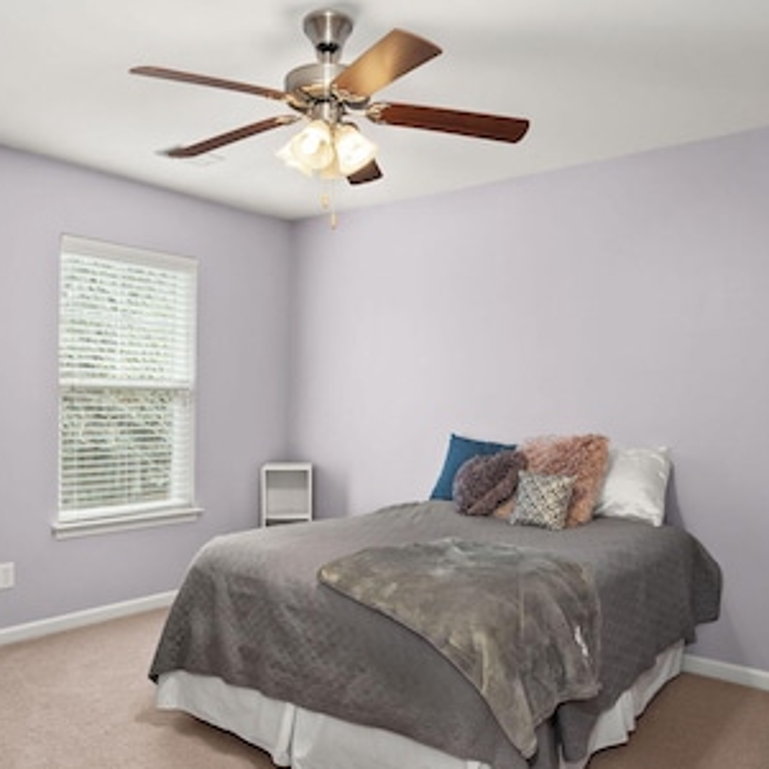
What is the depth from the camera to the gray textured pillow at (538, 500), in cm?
338.1
